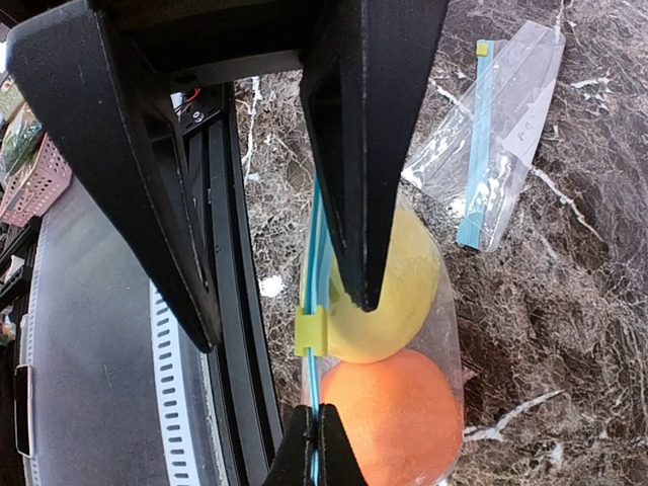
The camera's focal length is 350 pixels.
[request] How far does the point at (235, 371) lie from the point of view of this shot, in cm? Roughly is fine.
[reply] Estimated at 25 centimeters.
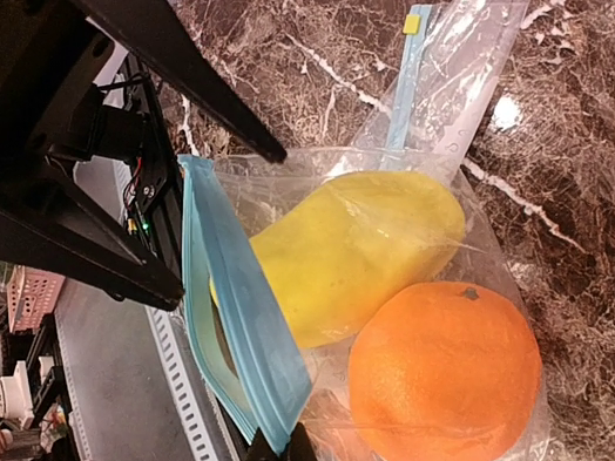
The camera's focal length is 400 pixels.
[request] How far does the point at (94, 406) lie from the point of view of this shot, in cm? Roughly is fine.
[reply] Estimated at 52 centimeters.
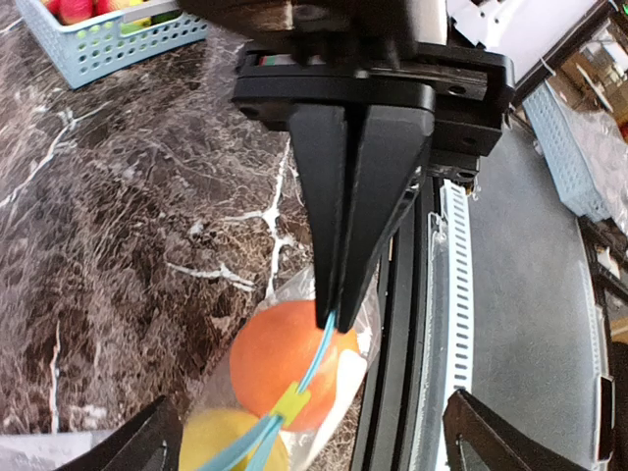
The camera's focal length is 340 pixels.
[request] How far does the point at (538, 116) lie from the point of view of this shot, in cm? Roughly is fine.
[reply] Estimated at 57 centimeters.
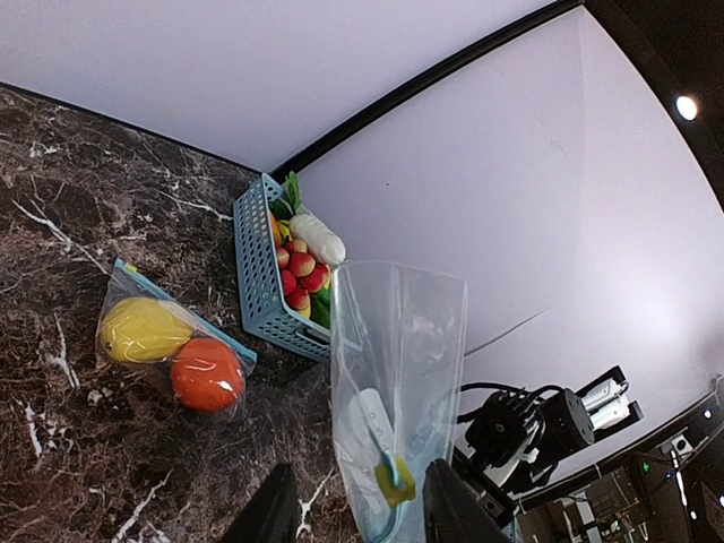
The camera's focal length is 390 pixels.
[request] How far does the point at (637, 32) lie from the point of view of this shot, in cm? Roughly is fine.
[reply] Estimated at 71 centimeters.
